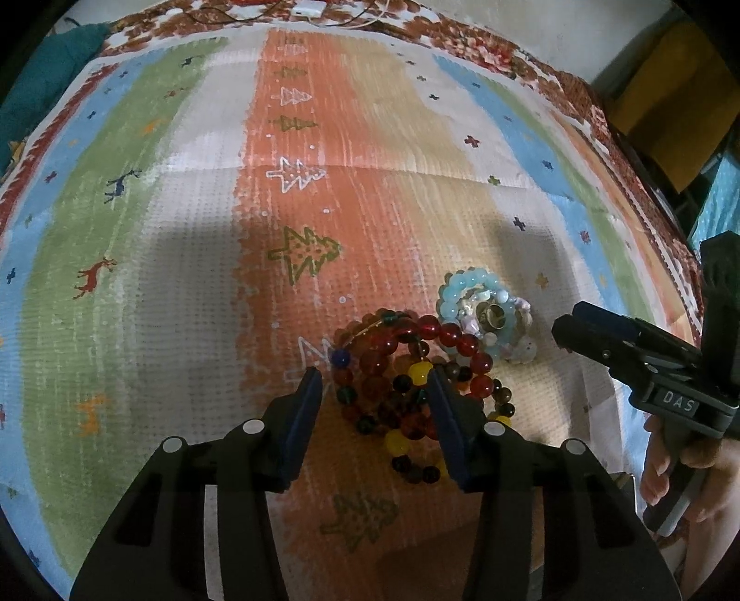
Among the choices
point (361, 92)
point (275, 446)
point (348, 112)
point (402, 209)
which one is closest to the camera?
point (275, 446)

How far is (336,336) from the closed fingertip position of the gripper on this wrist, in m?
0.033

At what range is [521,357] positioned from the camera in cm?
18.0

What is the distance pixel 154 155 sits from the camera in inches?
6.02

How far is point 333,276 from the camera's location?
16.1 centimetres

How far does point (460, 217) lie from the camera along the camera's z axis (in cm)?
21.4

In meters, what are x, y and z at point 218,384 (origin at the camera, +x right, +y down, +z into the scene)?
(-0.076, 0.038, 0.119)

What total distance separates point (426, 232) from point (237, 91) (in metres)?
0.248

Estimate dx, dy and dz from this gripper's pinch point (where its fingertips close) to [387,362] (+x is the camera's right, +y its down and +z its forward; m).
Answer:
(0.007, -0.006, 0.010)

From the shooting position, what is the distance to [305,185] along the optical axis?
0.182 metres

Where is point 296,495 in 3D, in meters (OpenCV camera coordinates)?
(-0.037, 0.090, 0.109)

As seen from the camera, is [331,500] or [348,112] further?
[348,112]

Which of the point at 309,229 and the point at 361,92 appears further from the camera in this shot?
the point at 361,92

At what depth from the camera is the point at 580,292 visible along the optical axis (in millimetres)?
231

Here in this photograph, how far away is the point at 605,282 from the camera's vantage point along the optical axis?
26.4cm

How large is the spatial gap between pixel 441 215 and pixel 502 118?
308mm

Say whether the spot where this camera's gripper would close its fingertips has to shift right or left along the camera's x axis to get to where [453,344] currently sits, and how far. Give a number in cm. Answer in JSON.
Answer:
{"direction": "right", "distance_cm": 4.4}

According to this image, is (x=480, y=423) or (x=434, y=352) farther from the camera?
(x=434, y=352)

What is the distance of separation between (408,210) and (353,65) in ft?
0.920

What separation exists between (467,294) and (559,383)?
0.348 feet

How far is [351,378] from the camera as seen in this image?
0.138 m

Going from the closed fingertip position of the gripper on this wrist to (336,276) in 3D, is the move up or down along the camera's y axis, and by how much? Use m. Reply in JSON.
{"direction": "up", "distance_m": 0.051}

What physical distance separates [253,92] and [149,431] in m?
0.306

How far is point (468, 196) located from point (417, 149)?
0.220 feet

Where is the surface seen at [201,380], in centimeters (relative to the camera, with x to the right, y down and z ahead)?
(-8.4, 3.6, 11.7)

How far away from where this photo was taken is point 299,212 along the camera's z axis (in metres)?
0.171

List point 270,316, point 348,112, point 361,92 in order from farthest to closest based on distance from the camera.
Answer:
point 361,92 > point 348,112 > point 270,316
